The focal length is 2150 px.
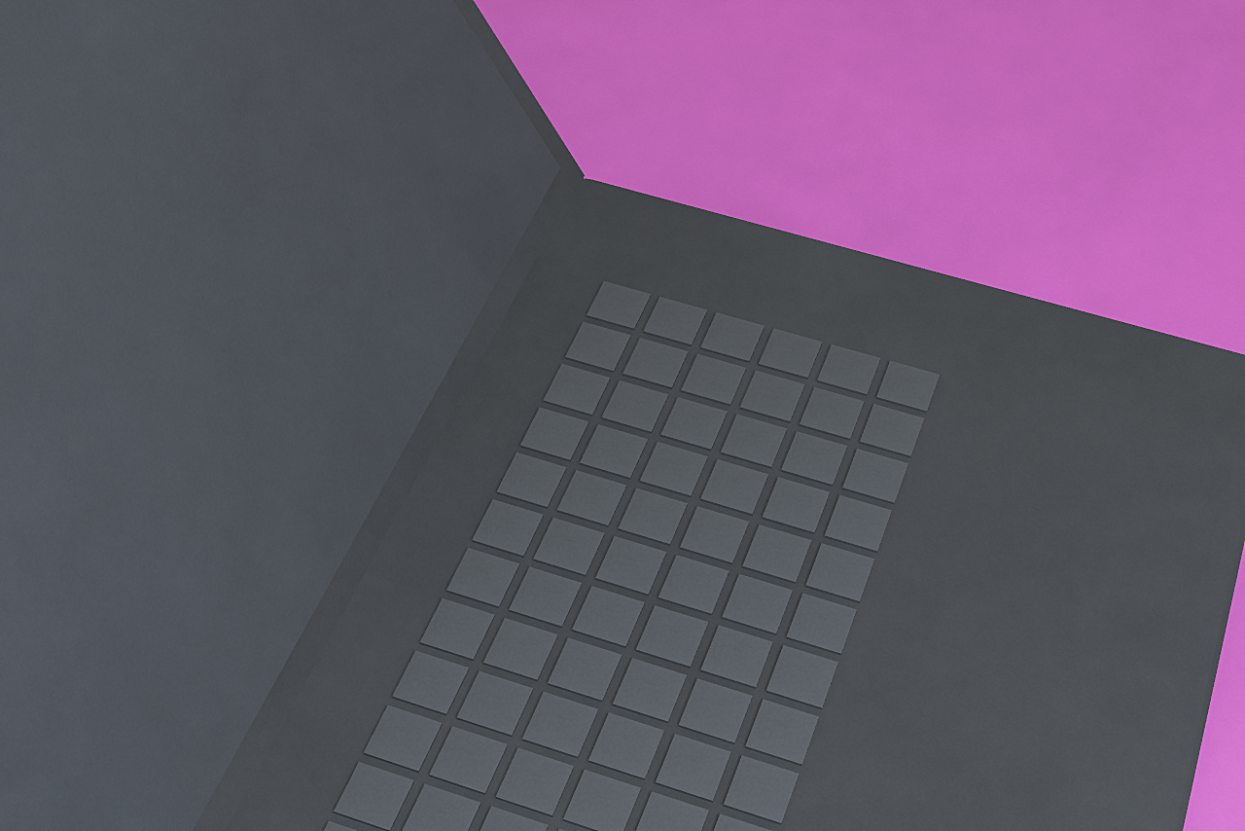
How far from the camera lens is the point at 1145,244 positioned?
28.58 inches

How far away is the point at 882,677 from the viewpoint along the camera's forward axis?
596mm

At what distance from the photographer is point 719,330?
0.68 meters

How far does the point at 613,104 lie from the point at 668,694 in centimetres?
25.6

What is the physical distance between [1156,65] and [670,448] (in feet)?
0.87

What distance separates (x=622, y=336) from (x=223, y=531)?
15.9cm

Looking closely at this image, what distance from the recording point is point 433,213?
656 mm

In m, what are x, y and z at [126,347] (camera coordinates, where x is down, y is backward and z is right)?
(-0.017, -0.549, -0.126)

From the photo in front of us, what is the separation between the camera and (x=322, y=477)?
1.980 feet

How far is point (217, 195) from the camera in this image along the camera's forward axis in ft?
1.91

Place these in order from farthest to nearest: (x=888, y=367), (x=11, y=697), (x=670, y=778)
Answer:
(x=888, y=367) → (x=670, y=778) → (x=11, y=697)

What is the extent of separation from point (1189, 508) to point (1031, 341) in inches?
3.01

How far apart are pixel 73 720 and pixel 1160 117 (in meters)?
0.45

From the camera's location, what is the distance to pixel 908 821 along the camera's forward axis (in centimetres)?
56.7

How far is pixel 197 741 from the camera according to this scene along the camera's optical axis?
555 millimetres

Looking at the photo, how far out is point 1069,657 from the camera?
0.60 meters

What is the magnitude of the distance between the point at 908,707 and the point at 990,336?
14.4cm

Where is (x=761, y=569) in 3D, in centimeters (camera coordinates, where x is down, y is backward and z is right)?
(4.4, -61.8, 4.0)

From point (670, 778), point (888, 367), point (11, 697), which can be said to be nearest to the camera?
point (11, 697)

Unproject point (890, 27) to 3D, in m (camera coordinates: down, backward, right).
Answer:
(-0.143, -0.796, 0.099)

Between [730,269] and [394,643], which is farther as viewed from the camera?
[730,269]
